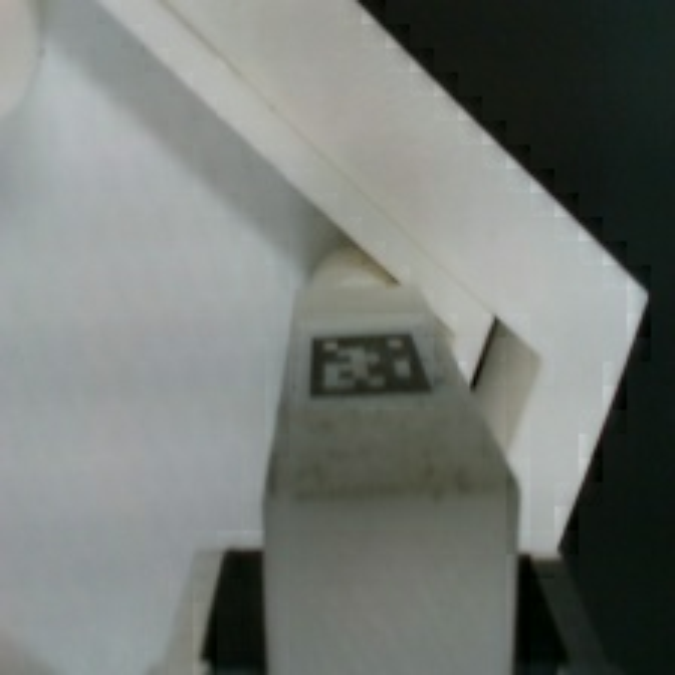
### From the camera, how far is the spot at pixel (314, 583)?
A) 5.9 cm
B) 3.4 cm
A)

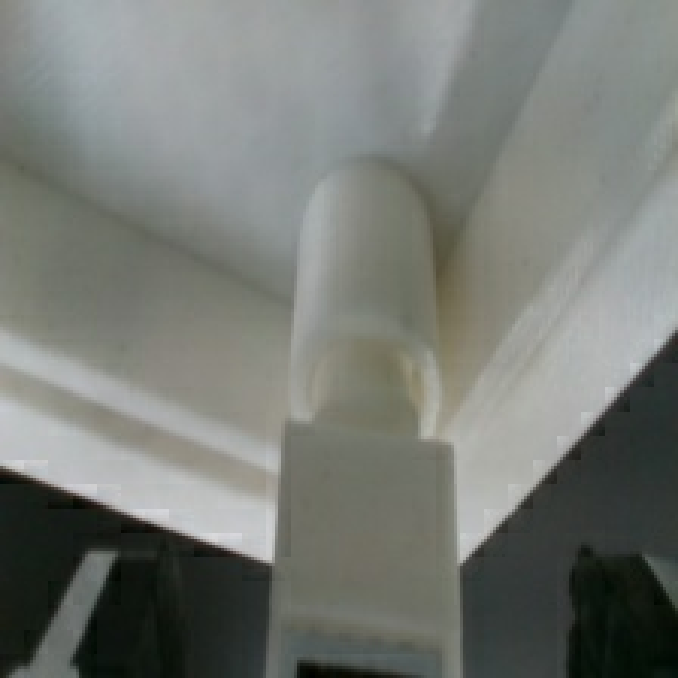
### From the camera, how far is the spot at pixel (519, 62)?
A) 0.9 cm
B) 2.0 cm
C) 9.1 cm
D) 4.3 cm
C)

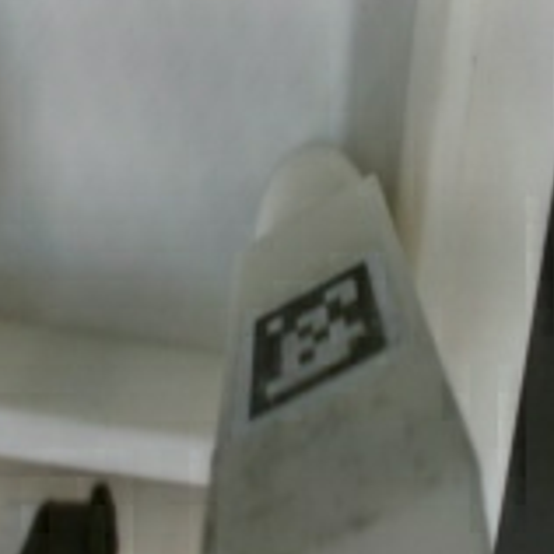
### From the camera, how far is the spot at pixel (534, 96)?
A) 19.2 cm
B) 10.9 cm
B)

